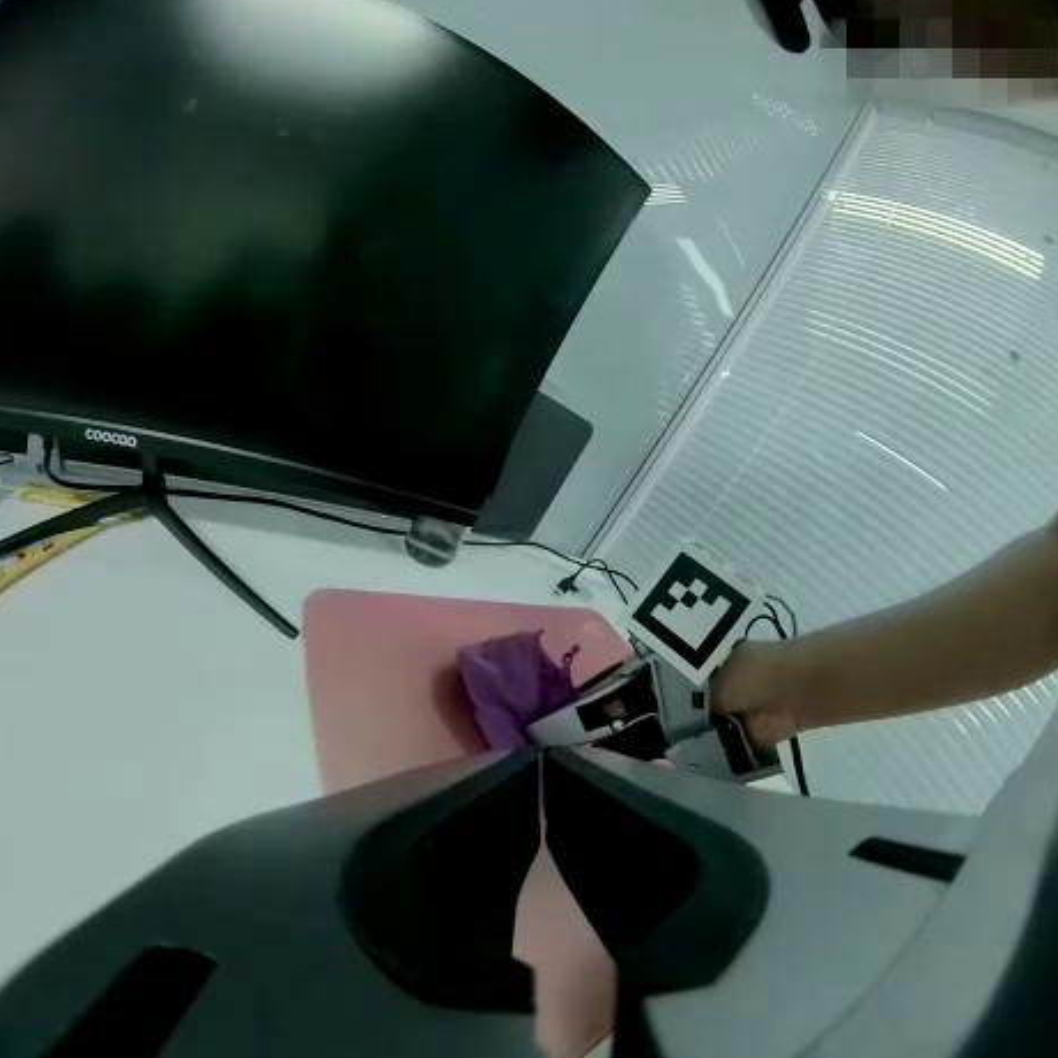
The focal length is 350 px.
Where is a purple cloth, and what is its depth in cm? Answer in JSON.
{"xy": [507, 684], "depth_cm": 26.5}
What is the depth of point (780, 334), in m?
0.537
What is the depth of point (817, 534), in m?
0.494
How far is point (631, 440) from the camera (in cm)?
66.5
